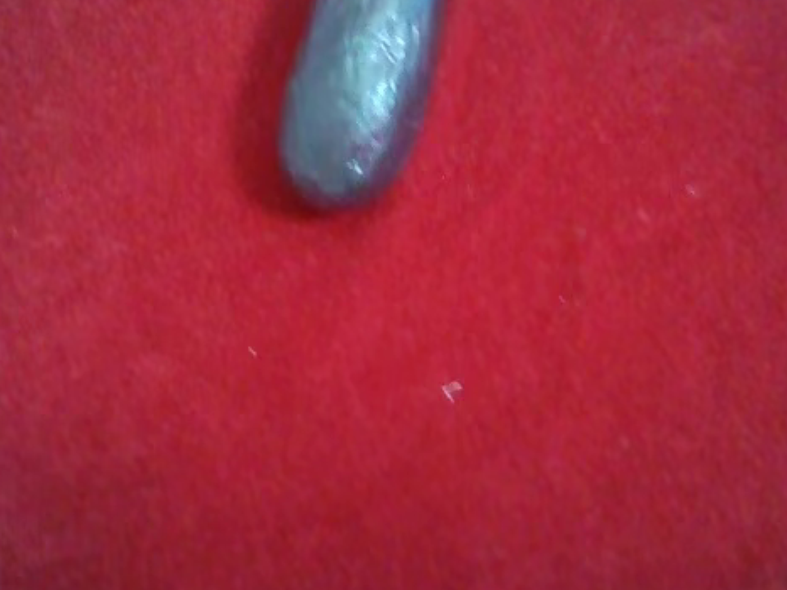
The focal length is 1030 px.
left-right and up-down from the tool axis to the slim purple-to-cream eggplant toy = 4 millimeters left and 10 millimeters up
